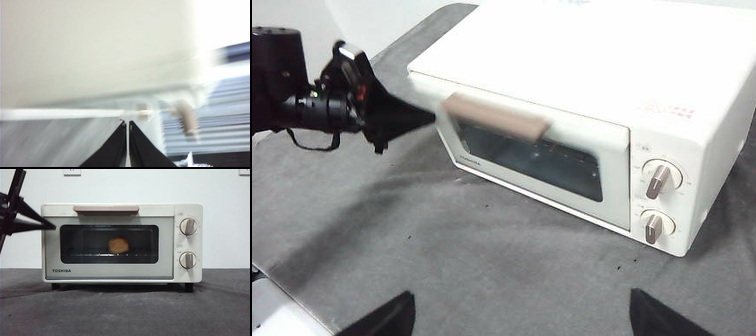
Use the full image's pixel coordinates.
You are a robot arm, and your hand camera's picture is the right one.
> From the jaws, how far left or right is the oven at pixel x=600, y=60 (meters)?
The arm's lateral step to align the jaws with the oven at pixel x=600, y=60 is 0.082 meters to the right.
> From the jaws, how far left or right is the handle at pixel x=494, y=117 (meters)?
The arm's lateral step to align the jaws with the handle at pixel x=494, y=117 is 0.028 meters to the left.
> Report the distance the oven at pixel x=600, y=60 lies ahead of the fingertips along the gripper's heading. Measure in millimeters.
In the pointing direction, the distance still to close between the jaws and the oven at pixel x=600, y=60 is 330 millimeters.
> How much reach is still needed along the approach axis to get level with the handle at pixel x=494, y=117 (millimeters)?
The forward offset of the handle at pixel x=494, y=117 from the gripper's fingertips along the tool axis is 319 millimeters.
